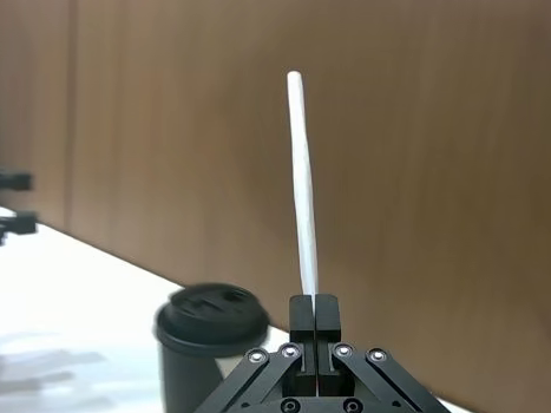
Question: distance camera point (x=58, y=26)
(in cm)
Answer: 73.9 centimeters

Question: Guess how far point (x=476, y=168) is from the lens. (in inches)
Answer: 15.8 inches

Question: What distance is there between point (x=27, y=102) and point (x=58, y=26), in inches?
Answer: 6.3 inches

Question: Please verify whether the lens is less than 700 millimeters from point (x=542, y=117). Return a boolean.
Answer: true

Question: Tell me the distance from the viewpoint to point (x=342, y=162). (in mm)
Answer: 477 millimeters

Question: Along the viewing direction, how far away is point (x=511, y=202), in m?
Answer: 0.390 meters

